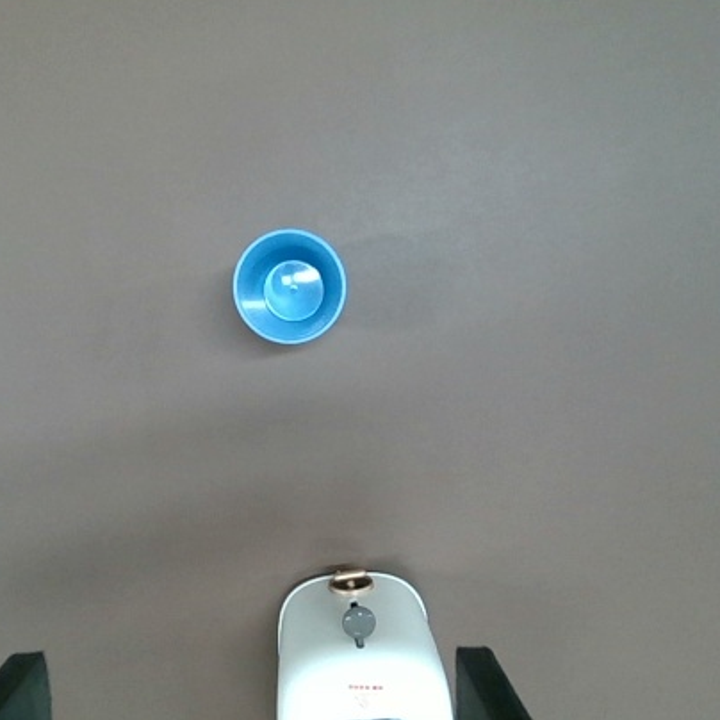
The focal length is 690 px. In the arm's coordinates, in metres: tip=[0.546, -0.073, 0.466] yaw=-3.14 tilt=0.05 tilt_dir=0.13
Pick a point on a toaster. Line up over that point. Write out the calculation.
Toaster: pixel (366, 694)
Where the gripper would land: (308, 413)
Offset right in the image ~ 0.045 m
Offset up in the image ~ -0.187 m
Image right, in the arm's axes = (cos(yaw), sin(yaw)) = (cos(-3.14), sin(-3.14)) = (-1.000, -0.002)
Image up, in the arm's axes = (-sin(yaw), cos(yaw)) = (0.002, -1.000)
Move = offset right * image right + offset up * image up = 0.045 * (-1.000, -0.002) + (-0.187) * (0.002, -1.000) = (-0.045, 0.187) m
Target = tip + move = (0.546, -0.073) + (-0.045, 0.187) = (0.501, 0.114) m
Length of the move = sqrt((-0.045)**2 + 0.187**2) = 0.192 m
Lined up to begin with (within 0.02 m)? 0.192 >= 0.02, so no
